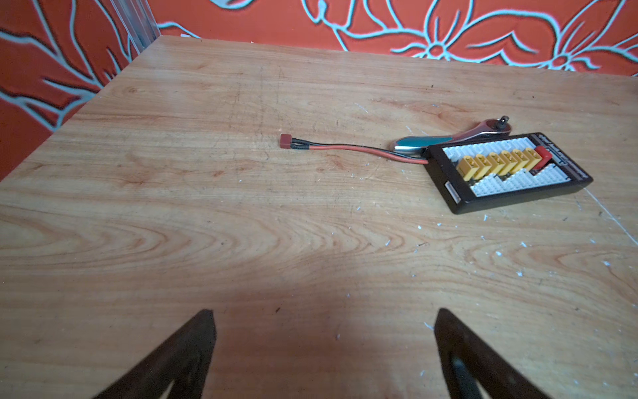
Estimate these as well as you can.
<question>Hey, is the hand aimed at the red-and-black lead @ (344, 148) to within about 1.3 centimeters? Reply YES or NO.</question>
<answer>NO.</answer>
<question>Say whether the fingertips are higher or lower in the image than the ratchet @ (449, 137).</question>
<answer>Lower.</answer>
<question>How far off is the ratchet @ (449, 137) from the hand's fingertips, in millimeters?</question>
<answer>237 millimeters.</answer>
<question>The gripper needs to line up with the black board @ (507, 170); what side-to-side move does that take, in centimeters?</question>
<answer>17.2 centimeters to the right.</answer>
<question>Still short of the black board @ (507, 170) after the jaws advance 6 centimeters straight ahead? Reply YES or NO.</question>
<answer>YES.</answer>
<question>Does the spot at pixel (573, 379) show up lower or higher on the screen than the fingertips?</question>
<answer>Lower.</answer>
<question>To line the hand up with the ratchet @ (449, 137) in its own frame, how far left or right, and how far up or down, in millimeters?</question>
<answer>142 millimeters to the right; 27 millimeters up.</answer>
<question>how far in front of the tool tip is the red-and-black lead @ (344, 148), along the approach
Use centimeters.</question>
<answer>17.2 centimeters.</answer>
